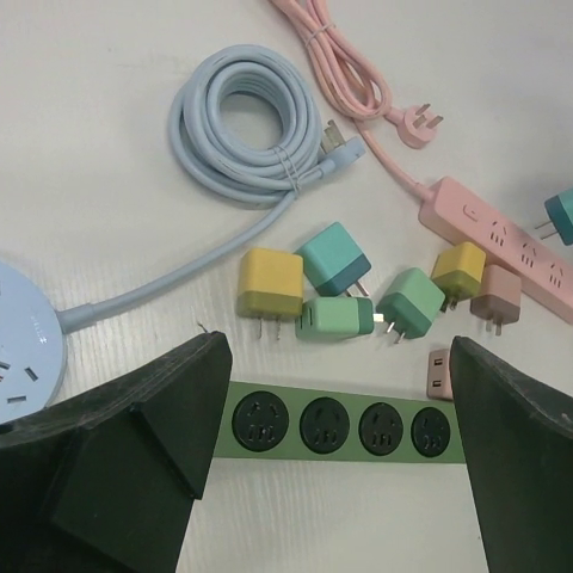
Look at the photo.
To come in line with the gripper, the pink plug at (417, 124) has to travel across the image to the left.
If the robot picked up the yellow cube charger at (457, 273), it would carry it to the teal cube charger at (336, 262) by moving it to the left in the frame.
